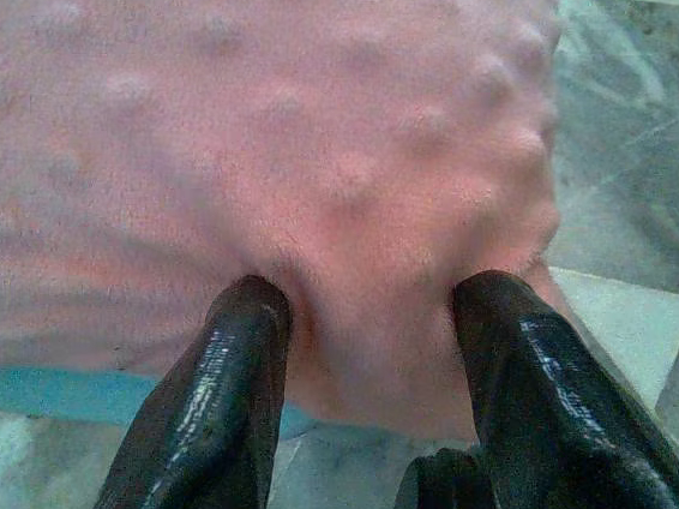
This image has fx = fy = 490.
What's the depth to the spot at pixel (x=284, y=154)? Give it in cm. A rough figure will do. 9cm
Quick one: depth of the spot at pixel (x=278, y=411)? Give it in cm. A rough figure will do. 8cm
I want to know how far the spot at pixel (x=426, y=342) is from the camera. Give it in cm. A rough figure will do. 10cm
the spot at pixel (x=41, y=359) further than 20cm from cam no
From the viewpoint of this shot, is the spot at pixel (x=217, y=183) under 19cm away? yes
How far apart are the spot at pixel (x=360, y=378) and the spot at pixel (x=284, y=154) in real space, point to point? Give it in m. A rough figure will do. 0.05m
